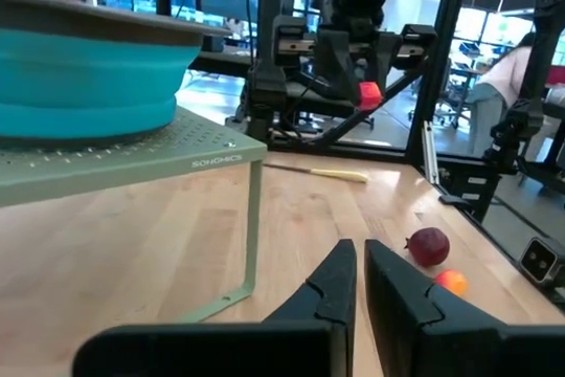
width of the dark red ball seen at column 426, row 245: 4.9 cm.
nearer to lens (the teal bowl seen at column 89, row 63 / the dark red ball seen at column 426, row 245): The teal bowl.
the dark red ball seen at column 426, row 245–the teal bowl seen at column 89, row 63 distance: 36.5 cm.
